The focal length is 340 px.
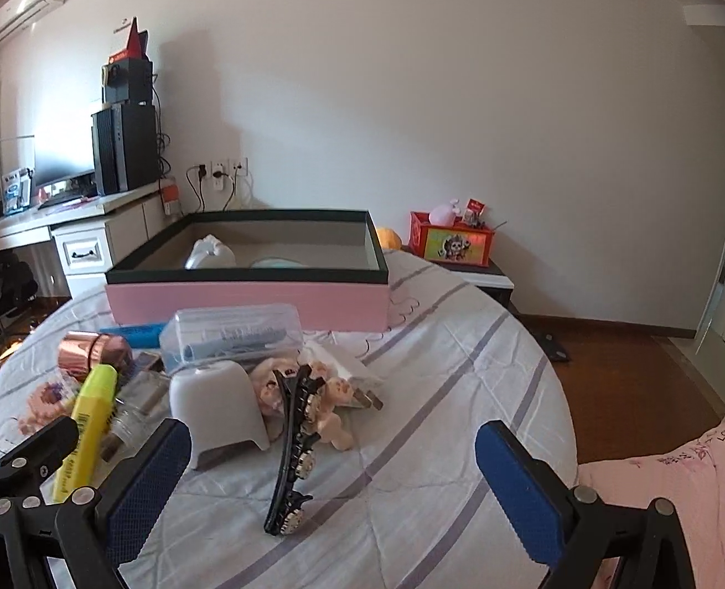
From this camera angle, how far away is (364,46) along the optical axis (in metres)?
1.168

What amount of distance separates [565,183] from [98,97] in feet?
7.772

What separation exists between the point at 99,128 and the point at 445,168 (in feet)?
4.734

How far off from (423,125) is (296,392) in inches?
56.10

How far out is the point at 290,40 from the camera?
1134mm

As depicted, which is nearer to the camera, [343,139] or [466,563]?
[466,563]

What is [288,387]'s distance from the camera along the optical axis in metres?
0.176

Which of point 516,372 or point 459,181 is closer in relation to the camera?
point 516,372

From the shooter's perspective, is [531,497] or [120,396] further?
[120,396]

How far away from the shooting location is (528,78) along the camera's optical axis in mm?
1220

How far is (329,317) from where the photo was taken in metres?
0.299

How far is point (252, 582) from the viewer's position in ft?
0.344

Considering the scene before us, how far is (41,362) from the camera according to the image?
0.690ft

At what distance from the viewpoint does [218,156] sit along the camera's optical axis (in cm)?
132.9

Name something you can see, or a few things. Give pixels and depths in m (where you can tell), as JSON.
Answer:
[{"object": "white holder", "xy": [221, 413], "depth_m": 0.164}, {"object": "red box", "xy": [451, 241], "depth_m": 1.342}, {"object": "black hair clip", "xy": [296, 446], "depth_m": 0.156}, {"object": "clear plastic case", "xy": [232, 335]}, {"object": "yellow highlighter", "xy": [86, 435], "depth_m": 0.139}]

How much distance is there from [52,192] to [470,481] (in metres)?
2.168

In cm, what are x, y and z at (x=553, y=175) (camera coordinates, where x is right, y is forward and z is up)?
(94.3, 141.9, 60.0)

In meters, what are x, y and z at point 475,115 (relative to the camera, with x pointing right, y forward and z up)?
(0.512, 1.308, 0.795)
